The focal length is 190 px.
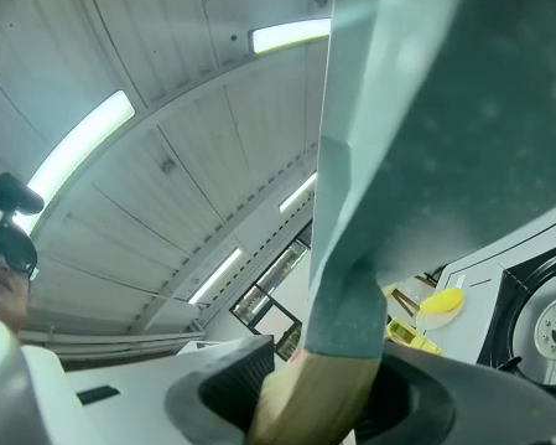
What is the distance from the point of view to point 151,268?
2165 millimetres

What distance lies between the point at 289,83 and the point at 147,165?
183.9 centimetres

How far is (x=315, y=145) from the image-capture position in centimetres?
348.9

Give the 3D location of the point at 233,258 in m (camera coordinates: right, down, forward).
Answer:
(-0.707, 0.551, 2.900)

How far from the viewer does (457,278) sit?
346 millimetres

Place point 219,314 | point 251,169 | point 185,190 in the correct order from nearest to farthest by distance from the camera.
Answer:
point 185,190 → point 251,169 → point 219,314

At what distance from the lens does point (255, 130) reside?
2.278m

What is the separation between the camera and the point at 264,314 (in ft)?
12.996

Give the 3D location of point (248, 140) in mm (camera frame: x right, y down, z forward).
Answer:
(-382, -1017, 2301)

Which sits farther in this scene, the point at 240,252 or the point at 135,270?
the point at 240,252

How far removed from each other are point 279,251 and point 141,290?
3.027 metres

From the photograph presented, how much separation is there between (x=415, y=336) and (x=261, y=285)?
4221 millimetres

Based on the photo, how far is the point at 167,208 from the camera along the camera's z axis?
196.6cm

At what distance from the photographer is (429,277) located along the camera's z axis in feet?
3.795

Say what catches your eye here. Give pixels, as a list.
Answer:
- handle [299,417]

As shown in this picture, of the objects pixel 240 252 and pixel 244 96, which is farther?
pixel 240 252

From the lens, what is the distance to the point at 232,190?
8.572 feet

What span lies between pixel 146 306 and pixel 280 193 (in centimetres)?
282.6
